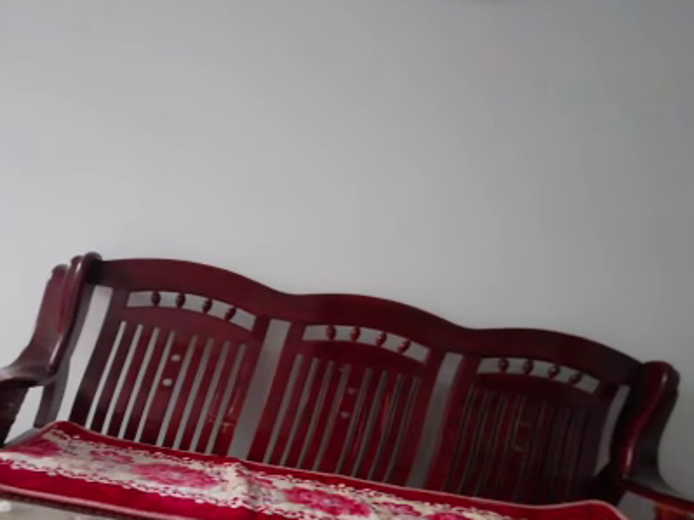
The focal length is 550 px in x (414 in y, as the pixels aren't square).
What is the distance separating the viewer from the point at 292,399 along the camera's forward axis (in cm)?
141.7

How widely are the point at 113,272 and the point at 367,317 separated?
70.7 centimetres

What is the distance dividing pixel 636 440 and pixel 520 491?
14.49 inches

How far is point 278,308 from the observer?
1.491m

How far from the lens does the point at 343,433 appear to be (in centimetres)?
142.0

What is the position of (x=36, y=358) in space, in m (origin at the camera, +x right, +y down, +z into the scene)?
(-0.818, 0.320, 1.317)

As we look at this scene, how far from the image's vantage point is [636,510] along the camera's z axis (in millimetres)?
1466

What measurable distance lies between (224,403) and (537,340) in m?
0.913

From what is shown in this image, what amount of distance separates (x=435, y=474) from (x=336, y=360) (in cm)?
50.8

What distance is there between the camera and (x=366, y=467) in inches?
55.12

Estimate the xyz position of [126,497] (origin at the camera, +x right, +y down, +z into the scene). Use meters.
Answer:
(-0.393, 0.556, 0.842)

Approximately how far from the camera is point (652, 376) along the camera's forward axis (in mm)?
1613

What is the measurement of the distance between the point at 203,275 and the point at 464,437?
37.09 inches

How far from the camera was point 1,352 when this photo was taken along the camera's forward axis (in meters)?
1.326

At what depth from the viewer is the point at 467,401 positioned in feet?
5.093

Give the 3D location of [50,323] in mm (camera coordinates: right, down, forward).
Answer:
(-781, 200, 1353)

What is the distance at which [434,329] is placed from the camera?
160.6cm
